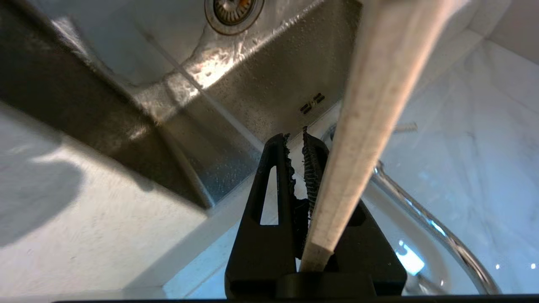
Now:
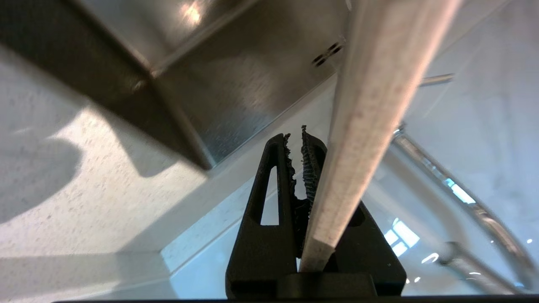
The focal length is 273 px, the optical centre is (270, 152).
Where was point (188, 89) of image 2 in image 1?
[190, 135]
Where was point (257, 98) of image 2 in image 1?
[252, 143]
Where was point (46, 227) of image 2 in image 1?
[69, 266]
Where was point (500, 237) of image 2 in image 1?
[470, 263]
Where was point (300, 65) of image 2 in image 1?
[290, 112]
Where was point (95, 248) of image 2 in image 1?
[105, 284]
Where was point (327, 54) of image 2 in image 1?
[313, 103]
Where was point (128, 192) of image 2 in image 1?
[139, 233]
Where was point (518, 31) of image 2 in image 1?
[479, 79]
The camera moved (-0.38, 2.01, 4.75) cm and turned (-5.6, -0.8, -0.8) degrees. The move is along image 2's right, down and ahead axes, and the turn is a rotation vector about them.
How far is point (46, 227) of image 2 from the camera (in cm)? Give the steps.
In image 1: (69, 266)
Lens distortion: small
Without the rotation = (69, 266) rotated by (5.6, 0.8, 0.8) degrees = (80, 232)
Parallax in x = 80 - 46 = 34 px
Pixels from centre = 80 - 270 = -190 px
Depth = (focal length * move right - pixels from centre * move ahead) / parallax = (273 * (-0.38) - (-190) * 4.75) / 34 = (-103.74 - (-902.5)) / 34 = 798.76 / 34 = 23.5 cm
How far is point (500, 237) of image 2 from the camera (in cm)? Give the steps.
In image 1: (470, 263)
Lens distortion: small
Without the rotation = (470, 263) rotated by (5.6, 0.8, 0.8) degrees = (468, 237)
Parallax in x = 468 - 500 = -32 px
Pixels from centre = 468 - 270 = 198 px
Depth = (focal length * move right - pixels from centre * move ahead) / parallax = (273 * (-0.38) - 198 * 4.75) / (-32) = (-103.74 - 940.5) / (-32) = -1044.24 / (-32) = 32.6 cm
